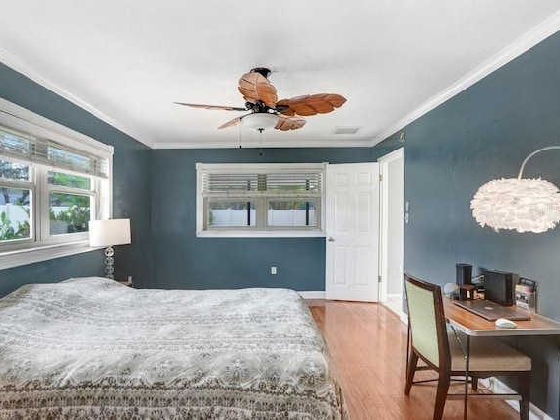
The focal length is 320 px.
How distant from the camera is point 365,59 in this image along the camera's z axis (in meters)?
2.37

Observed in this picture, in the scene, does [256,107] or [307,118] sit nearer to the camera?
[256,107]

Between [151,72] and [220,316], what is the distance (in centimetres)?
196

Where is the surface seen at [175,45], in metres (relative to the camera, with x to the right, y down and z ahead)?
(-0.70, -1.10, 2.15)

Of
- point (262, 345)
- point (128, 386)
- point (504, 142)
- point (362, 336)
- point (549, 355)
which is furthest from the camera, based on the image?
point (362, 336)

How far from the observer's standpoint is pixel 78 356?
4.84 feet

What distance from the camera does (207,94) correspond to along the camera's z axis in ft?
9.87

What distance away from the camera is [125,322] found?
197cm

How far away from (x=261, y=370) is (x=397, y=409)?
1374 mm

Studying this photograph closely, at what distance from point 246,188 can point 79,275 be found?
2.65 m

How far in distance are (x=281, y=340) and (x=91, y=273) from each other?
2.60 meters

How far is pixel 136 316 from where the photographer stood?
2081 millimetres

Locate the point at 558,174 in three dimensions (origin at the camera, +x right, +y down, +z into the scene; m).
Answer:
(1.64, -0.21, 1.93)

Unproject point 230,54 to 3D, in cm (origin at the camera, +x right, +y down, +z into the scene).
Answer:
(-35, -110, 227)

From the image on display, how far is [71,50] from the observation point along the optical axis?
219 centimetres

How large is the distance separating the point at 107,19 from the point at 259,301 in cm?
205

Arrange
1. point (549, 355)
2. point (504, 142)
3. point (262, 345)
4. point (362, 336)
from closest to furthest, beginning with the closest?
1. point (262, 345)
2. point (549, 355)
3. point (504, 142)
4. point (362, 336)

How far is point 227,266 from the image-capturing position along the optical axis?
5078mm

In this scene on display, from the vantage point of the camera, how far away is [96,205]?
3.55 m

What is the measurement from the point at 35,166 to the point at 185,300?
1.61 m

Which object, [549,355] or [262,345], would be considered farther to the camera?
[549,355]

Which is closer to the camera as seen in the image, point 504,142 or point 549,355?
point 549,355

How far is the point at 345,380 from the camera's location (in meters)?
2.59
